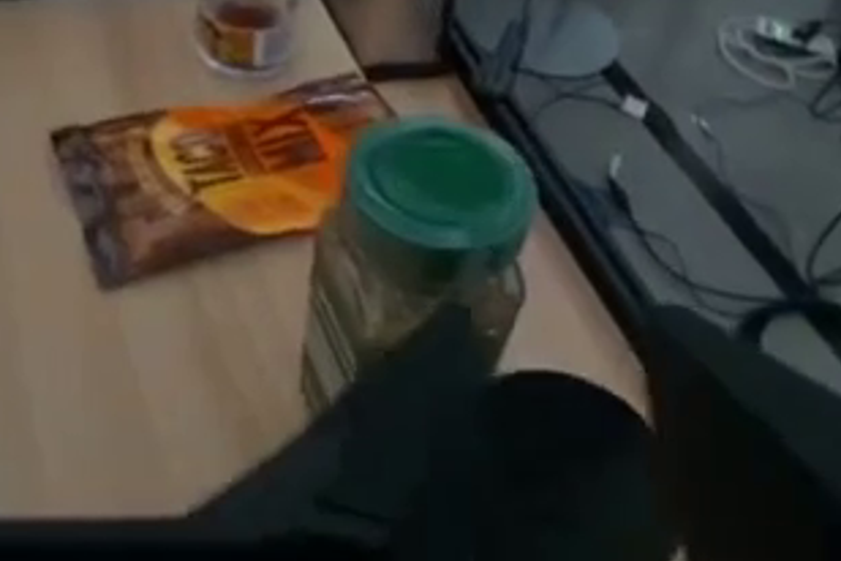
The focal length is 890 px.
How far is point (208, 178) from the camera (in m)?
0.319
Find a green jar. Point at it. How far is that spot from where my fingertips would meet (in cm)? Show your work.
Where the fingertips would meet: pixel (566, 342), depth ≈ 10.9 cm
Green jar: pixel (420, 241), depth ≈ 18.7 cm
Forward = object depth - fingertip depth = 18.7 - 10.9 = 7.8 cm
Right of the fingertips ≈ -2.3 cm
Down from the fingertips ≈ -0.8 cm
Distance = √(forward² + right² + down²) = √(7.8² + (-2.3)² + (-0.8)²) = 8.2 cm
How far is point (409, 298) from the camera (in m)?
0.197
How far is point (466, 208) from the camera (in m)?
0.194
